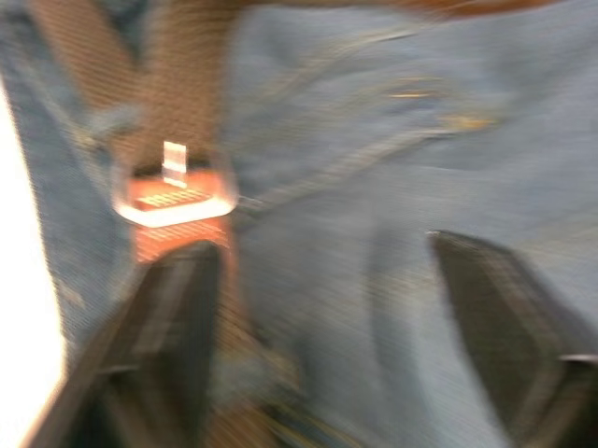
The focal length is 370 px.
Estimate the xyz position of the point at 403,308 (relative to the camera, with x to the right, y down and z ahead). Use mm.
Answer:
(39, 33, 135)

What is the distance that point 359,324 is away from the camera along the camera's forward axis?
134mm

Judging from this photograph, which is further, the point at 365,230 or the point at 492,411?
the point at 365,230

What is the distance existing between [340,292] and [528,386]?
8.0 cm

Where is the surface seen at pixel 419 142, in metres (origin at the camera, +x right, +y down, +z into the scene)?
(0.055, -0.035, 0.165)

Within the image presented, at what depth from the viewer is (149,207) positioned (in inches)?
5.13

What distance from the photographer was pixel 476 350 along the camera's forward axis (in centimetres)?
7.8

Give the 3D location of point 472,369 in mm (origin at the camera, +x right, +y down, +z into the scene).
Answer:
(38, 32, 79)

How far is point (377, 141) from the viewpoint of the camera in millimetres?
165

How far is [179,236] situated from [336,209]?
0.063 m

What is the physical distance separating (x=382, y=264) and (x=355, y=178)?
3.9cm

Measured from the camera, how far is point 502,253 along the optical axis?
2.97 inches

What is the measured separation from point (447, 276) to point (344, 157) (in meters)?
0.084

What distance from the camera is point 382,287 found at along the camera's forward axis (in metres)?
0.139

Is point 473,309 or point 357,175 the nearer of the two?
point 473,309

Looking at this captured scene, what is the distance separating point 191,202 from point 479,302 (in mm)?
99

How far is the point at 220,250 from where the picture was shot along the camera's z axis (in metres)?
0.095

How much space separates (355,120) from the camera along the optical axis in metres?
0.170

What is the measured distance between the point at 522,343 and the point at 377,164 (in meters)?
0.107

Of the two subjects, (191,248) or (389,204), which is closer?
(191,248)

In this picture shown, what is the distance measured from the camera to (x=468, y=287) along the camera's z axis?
80 mm
